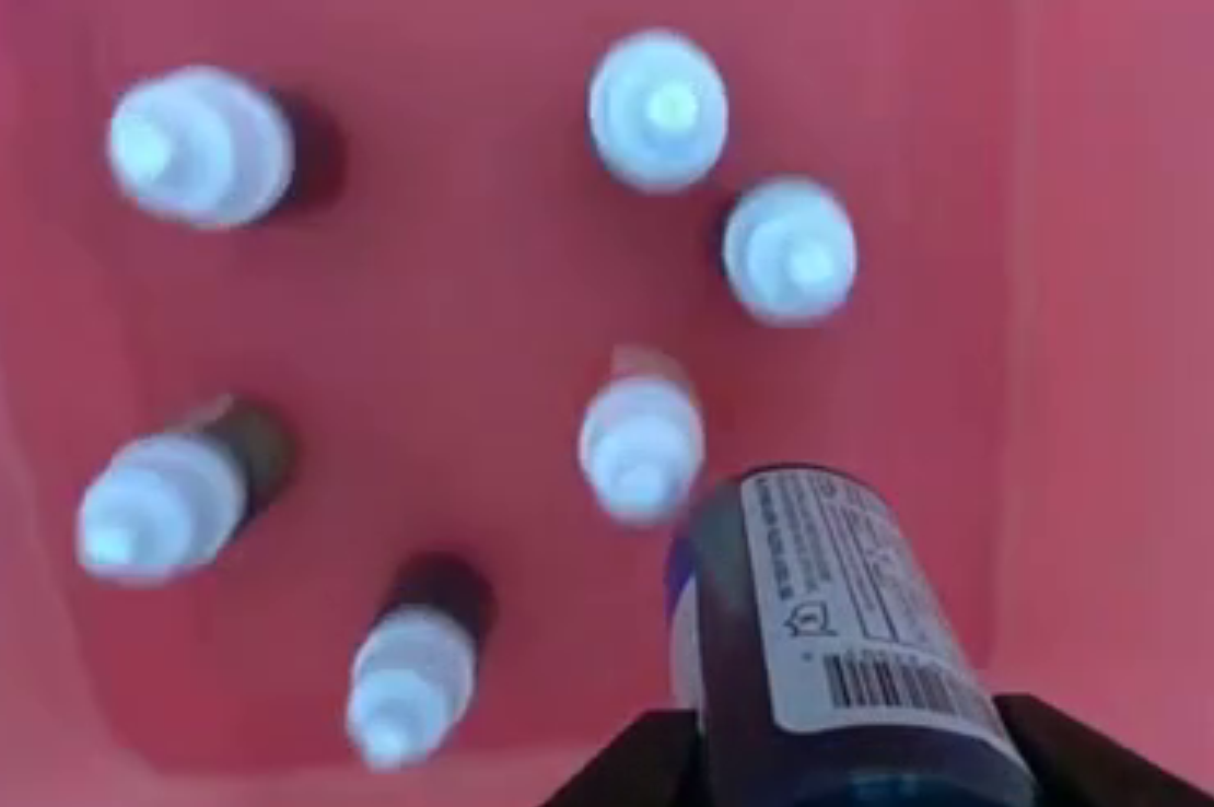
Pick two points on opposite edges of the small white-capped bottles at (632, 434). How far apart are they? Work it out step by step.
Real size ≈ 1.8 cm
Endpoints: (585, 411), (700, 468)
Size in the image = √((700 - 585)² + (468 - 411)²) = 128 px
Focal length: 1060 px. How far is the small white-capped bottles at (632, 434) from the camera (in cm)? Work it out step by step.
Depth = focal length · real size / size in the image = 1060 · 1.8 / 128 = 14.9 cm
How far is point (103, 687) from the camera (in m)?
0.191
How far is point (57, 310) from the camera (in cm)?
16.7
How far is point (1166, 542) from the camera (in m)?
0.205
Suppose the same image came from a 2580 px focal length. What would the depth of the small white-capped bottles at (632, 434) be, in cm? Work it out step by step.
Depth = focal length · real size / size in the image = 2580 · 1.8 / 128 = 36.3 cm
